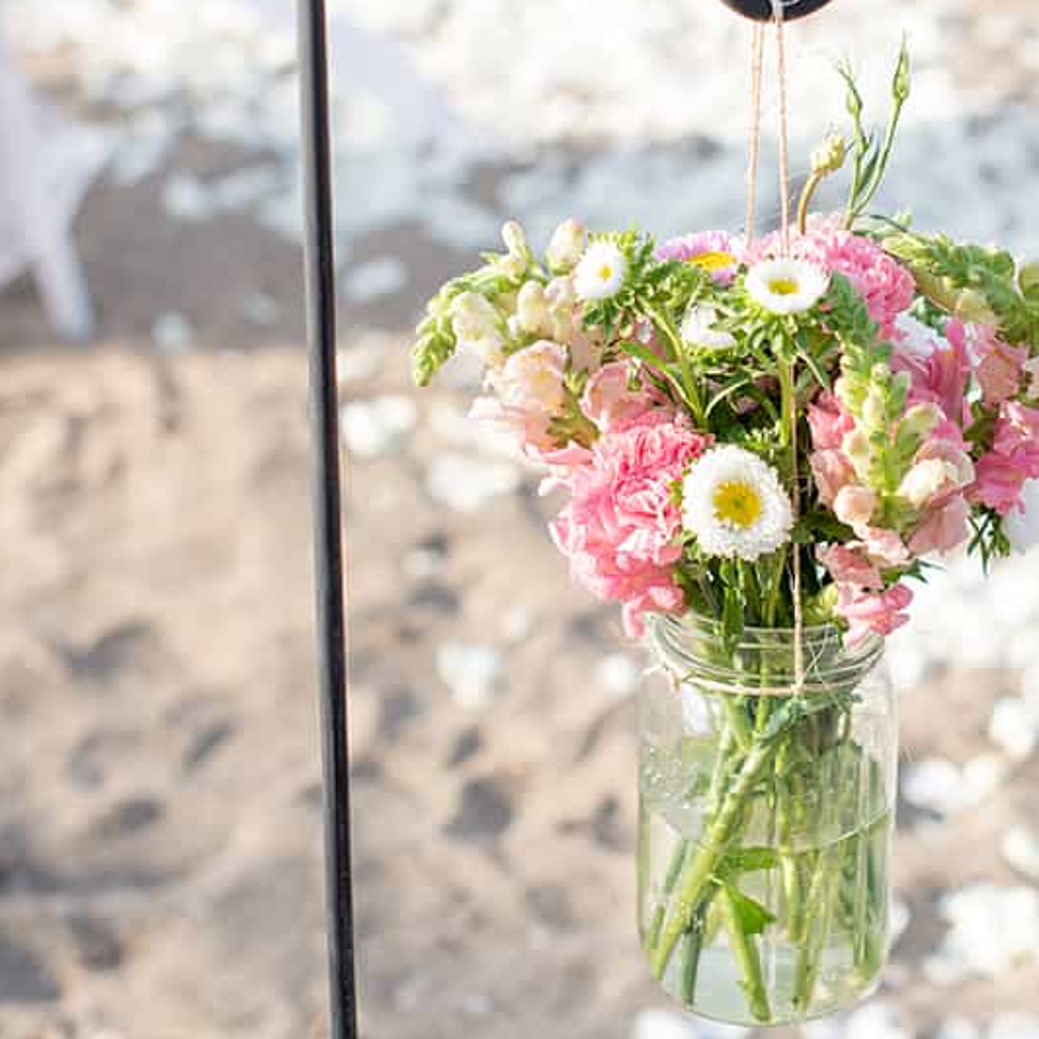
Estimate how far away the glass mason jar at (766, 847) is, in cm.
119.1
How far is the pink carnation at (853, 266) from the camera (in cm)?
109.8
